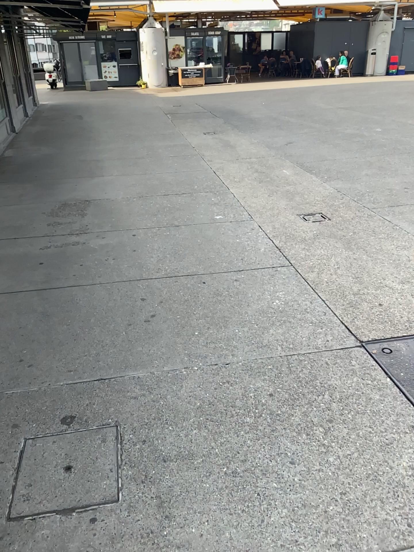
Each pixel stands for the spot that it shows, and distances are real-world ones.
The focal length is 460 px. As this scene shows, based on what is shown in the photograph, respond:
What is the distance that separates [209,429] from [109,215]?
323cm

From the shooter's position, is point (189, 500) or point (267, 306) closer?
point (189, 500)

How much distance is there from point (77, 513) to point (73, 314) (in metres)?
1.49

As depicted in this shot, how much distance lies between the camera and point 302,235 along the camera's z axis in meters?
4.26

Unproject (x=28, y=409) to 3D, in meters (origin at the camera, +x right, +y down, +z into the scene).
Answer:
(-0.85, 0.67, 2.19)

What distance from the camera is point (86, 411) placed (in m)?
2.17

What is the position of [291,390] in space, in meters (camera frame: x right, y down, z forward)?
(0.42, 0.60, 2.29)

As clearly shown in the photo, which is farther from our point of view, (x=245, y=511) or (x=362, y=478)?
(x=362, y=478)

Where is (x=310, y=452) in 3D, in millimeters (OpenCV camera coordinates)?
(437, 766, 1926)

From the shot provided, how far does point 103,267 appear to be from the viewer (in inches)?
145

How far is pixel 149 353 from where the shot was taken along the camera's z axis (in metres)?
2.60

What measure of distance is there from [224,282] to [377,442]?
168 centimetres

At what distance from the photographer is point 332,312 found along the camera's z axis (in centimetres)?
297

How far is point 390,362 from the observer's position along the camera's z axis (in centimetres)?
246

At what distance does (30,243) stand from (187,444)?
2.87 metres

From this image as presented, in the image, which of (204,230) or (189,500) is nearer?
(189,500)

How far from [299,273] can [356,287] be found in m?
0.43

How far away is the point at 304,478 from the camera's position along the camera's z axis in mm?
1808

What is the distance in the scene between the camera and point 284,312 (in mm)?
2986

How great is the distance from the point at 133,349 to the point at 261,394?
31.3 inches

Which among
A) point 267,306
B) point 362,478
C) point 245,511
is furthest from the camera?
point 267,306

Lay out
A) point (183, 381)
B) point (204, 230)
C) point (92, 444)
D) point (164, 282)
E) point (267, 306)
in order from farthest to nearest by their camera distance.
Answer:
1. point (204, 230)
2. point (164, 282)
3. point (267, 306)
4. point (183, 381)
5. point (92, 444)

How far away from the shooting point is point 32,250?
405 centimetres
